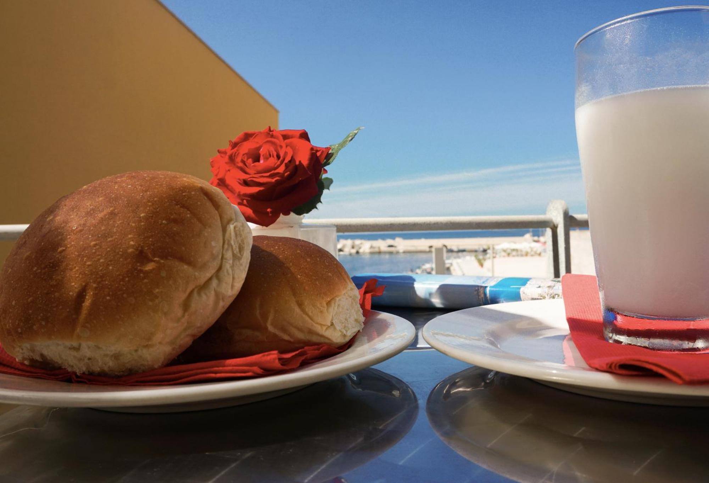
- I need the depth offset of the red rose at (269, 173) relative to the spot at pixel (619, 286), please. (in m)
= 0.076
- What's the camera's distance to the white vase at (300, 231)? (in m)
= 0.424
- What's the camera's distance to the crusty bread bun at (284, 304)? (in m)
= 0.320
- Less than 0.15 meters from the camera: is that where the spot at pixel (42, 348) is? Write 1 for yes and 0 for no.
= 0
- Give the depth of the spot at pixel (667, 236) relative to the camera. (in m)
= 0.315
